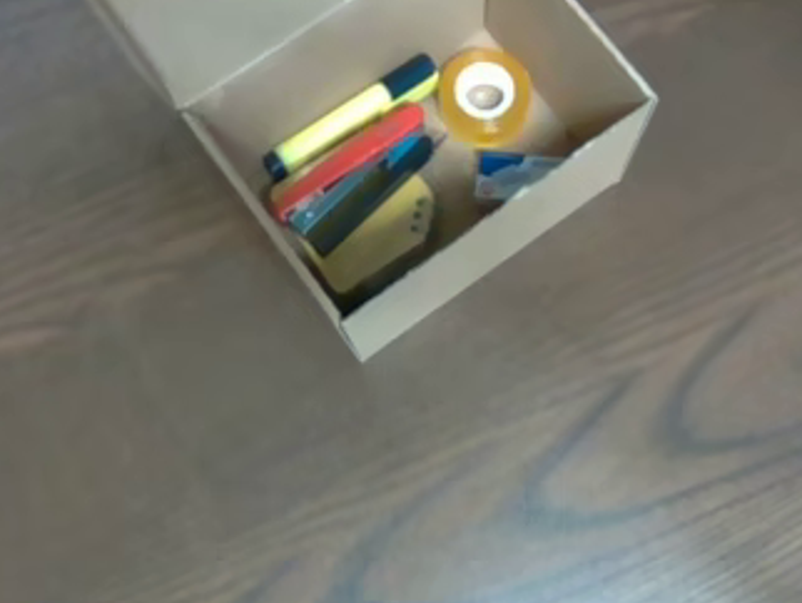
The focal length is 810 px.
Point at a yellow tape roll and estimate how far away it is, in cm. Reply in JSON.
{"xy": [484, 85], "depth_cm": 48.5}
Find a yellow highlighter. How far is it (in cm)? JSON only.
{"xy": [407, 85], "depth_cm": 47.2}
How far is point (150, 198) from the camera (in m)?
0.491
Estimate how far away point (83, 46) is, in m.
0.510
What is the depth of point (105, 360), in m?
0.474
